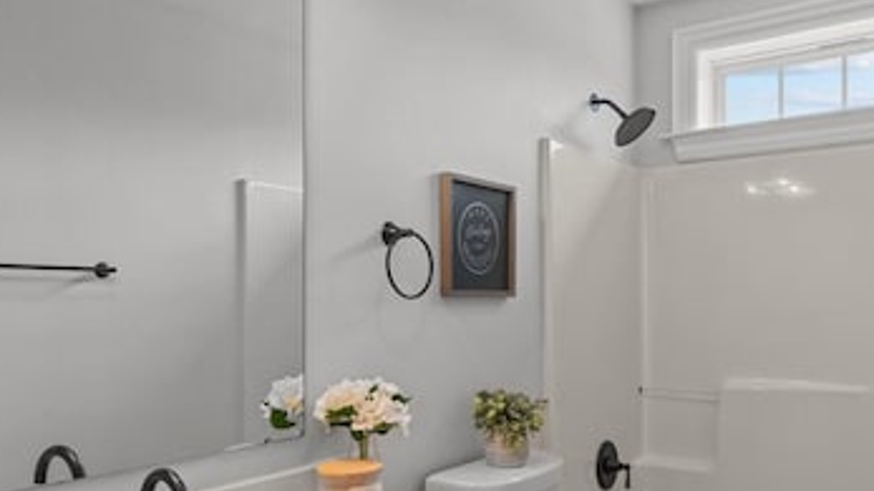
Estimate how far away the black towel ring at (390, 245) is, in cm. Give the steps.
Edges: (396, 222), (406, 300)
Actual size ≈ 18.3 cm
Size in pixels = √((406 − 396)² + (300 − 222)²) = 79 px
Focal length ≈ 770 px
Depth = focal length × actual size / size in pixels = 770 × 18.3 / 79 = 178.4 cm
